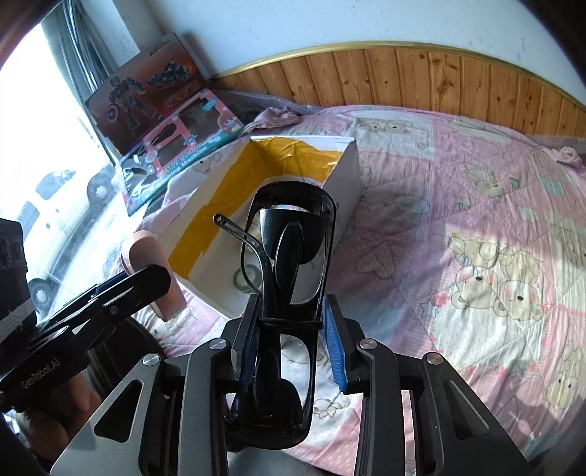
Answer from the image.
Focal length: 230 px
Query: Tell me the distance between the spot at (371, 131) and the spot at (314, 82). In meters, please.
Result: 0.270
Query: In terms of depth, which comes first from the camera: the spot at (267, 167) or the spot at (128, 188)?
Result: spot at (267, 167)
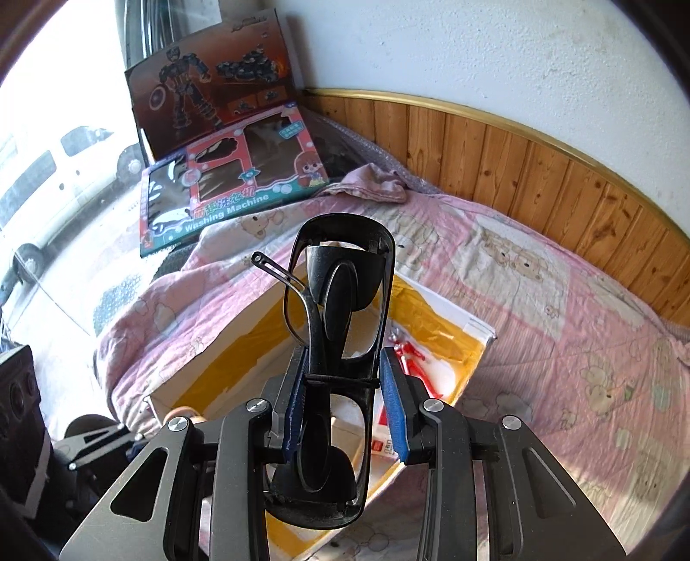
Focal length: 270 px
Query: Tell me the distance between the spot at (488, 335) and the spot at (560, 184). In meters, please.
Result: 0.399
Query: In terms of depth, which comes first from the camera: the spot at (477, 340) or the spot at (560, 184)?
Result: spot at (477, 340)
